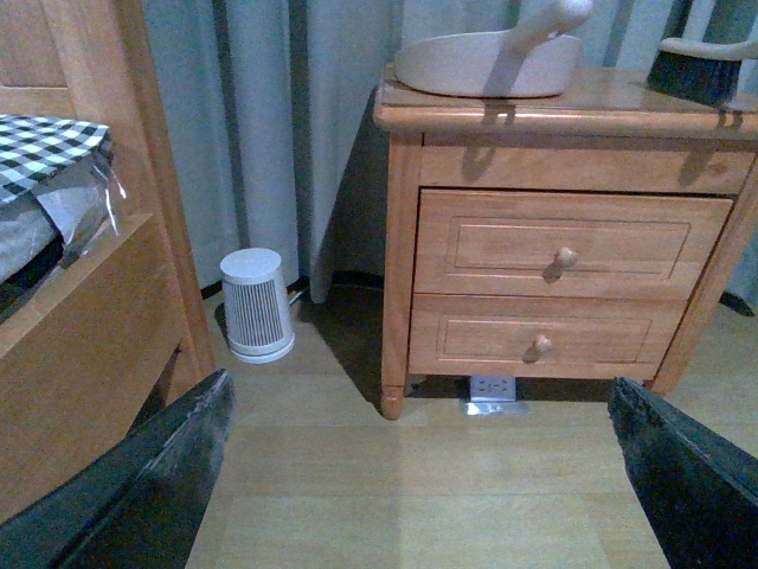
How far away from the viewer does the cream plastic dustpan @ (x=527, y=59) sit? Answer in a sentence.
Its depth is about 21.0 inches.
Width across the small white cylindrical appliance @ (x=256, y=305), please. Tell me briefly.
4.5 inches or so.
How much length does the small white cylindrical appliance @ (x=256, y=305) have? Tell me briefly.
Roughly 8.7 inches at its longest.
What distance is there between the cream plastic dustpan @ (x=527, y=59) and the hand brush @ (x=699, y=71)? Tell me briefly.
Somewhere around 9.4 inches.
